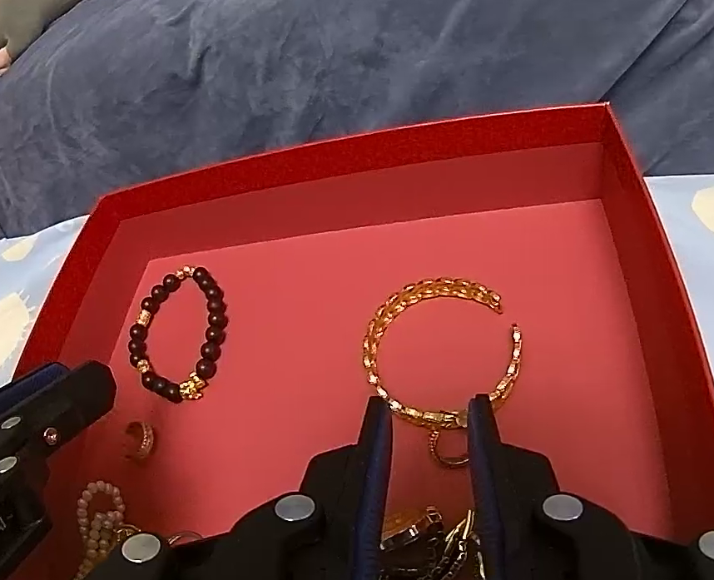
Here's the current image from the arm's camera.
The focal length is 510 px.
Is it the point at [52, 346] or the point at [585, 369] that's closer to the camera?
point at [585, 369]
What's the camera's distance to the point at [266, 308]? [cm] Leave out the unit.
22.2
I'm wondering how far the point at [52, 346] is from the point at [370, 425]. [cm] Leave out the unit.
16.7
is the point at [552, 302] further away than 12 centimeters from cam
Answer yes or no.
Yes
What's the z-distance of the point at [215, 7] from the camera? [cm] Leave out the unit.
62.4
